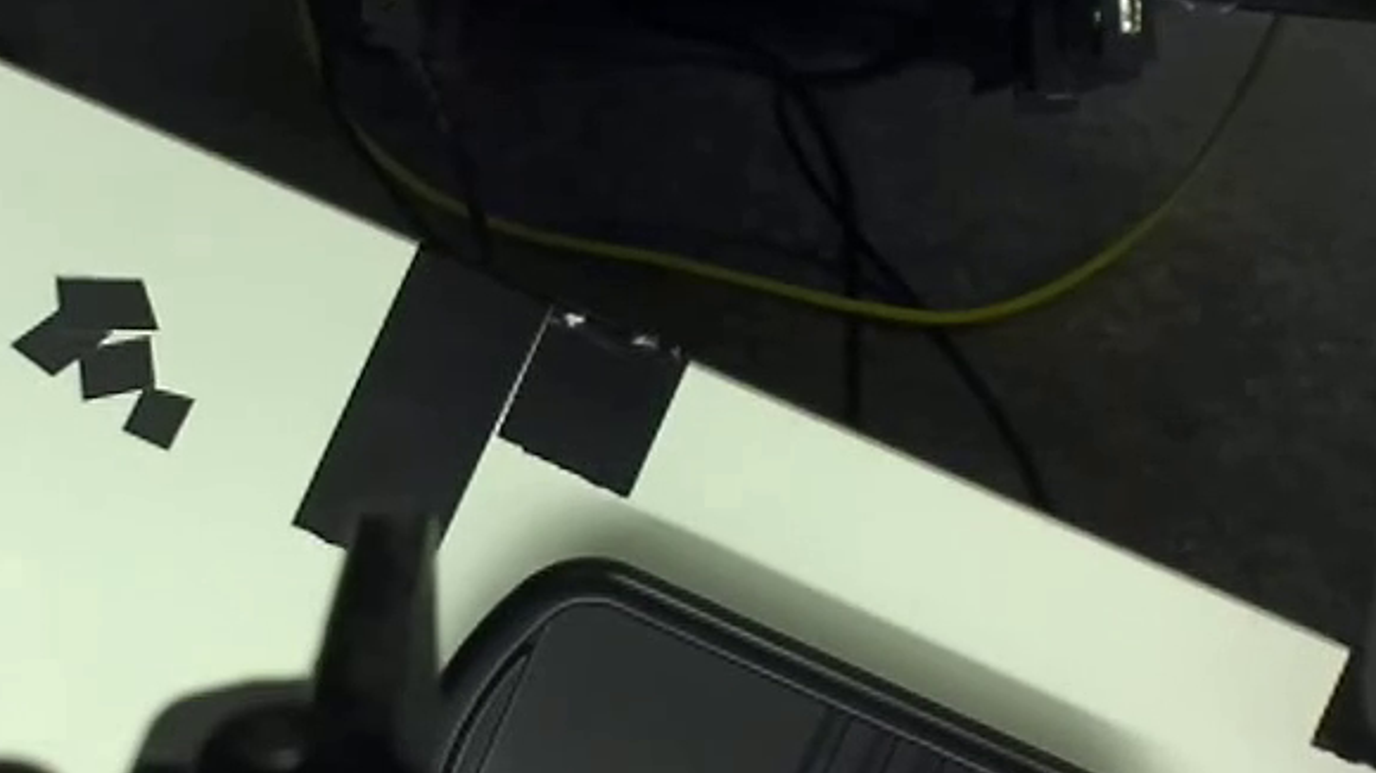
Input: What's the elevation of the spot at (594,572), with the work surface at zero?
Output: 2 centimeters
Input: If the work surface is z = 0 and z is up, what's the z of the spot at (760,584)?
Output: 0 centimeters
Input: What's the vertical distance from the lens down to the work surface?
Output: 59 centimeters
